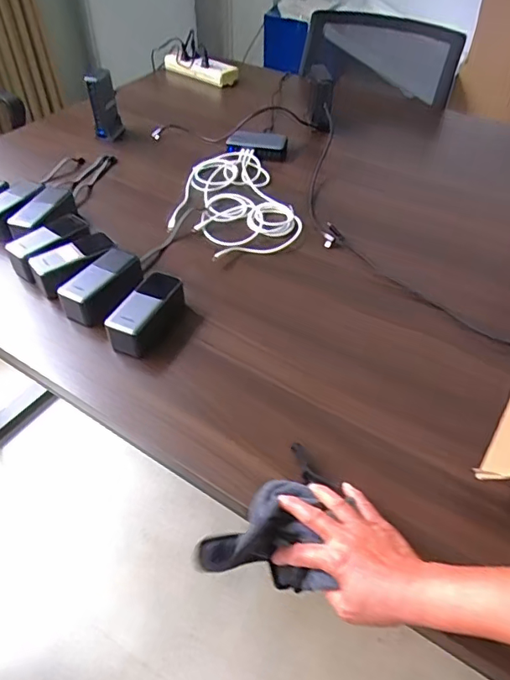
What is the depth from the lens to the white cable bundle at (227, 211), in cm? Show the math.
Opposite edges: (167, 223), (303, 224)
Real size parallel to the image plane ≈ 26.7 cm
Size in pixels = √((303 - 167)² + (224 - 223)²) = 136 px
Focal length ≈ 500 px
Depth = focal length · real size / size in pixels = 500 · 26.7 / 136 = 98.2 cm
